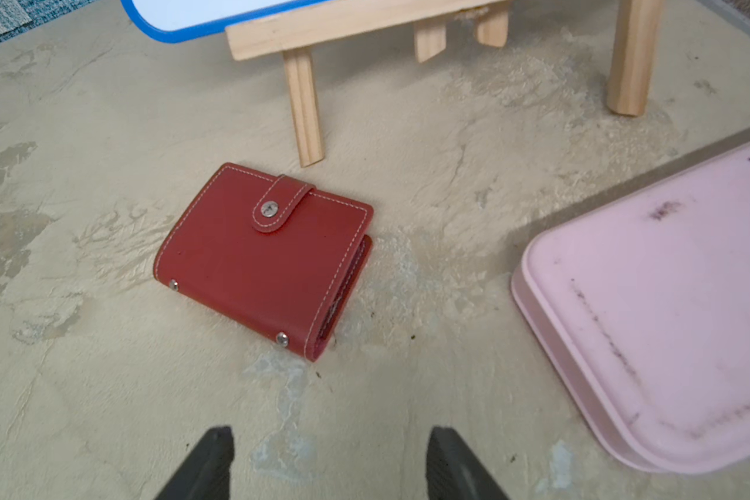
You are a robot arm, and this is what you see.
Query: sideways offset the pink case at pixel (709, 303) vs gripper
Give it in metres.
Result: Right: 0.138 metres
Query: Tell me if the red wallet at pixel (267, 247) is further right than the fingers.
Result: Nope
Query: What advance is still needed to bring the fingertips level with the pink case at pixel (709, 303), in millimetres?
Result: Approx. 56 millimetres
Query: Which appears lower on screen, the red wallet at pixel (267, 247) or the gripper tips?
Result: The gripper tips
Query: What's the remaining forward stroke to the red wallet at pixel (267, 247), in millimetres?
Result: Approx. 122 millimetres
